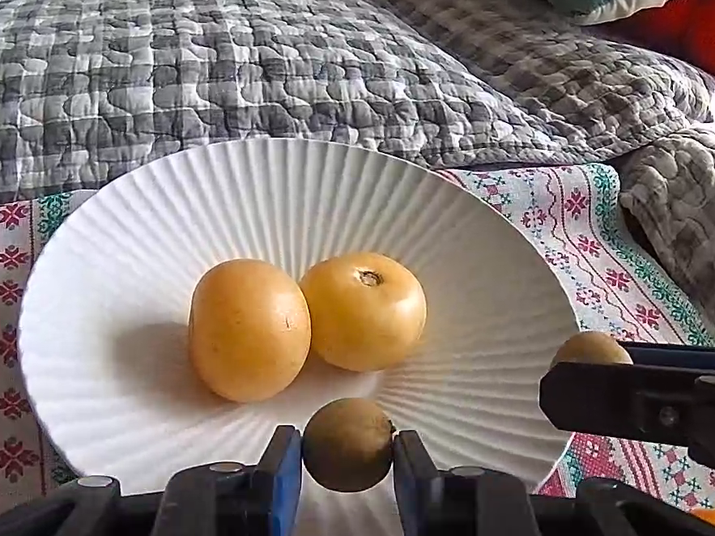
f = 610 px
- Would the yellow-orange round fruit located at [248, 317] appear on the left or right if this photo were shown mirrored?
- right
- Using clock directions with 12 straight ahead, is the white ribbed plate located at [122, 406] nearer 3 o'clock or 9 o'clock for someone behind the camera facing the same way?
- 9 o'clock
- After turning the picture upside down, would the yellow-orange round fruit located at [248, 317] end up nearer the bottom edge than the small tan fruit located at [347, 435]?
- yes
